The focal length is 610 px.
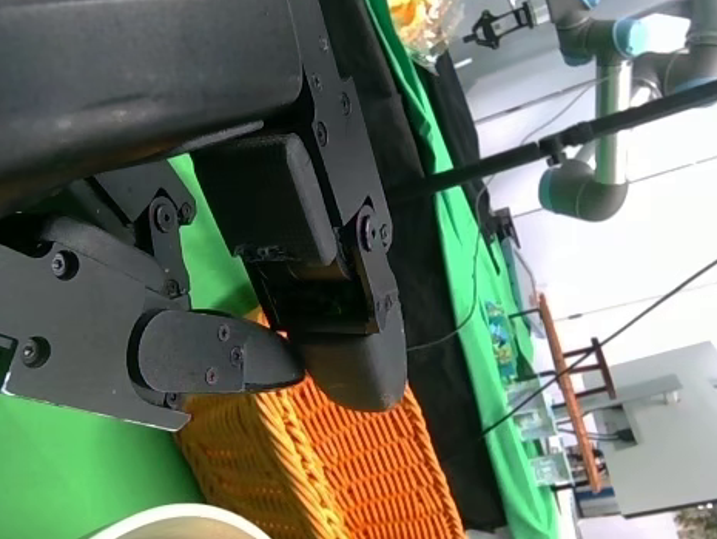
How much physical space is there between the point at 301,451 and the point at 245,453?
0.034 meters

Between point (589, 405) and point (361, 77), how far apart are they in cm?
113.9

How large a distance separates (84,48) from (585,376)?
150.0cm

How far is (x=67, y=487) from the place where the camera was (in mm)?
253

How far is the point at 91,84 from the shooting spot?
0.203 feet

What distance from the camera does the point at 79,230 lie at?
8.9cm

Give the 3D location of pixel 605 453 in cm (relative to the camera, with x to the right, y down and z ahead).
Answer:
(59.0, 44.0, 147.8)

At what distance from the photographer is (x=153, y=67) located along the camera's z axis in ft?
0.224

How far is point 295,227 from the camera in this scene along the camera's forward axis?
4.33 inches

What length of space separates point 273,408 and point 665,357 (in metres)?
1.655

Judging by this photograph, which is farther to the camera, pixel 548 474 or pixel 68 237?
pixel 548 474

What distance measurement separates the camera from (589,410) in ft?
5.217

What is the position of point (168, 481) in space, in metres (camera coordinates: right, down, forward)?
(-0.101, 0.113, 0.314)

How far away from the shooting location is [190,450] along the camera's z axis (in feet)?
1.069

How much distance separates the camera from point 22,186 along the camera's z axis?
61 millimetres

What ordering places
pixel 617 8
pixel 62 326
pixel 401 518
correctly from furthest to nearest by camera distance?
pixel 617 8
pixel 401 518
pixel 62 326

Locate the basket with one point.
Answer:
(336, 504)

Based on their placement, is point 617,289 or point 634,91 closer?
point 634,91
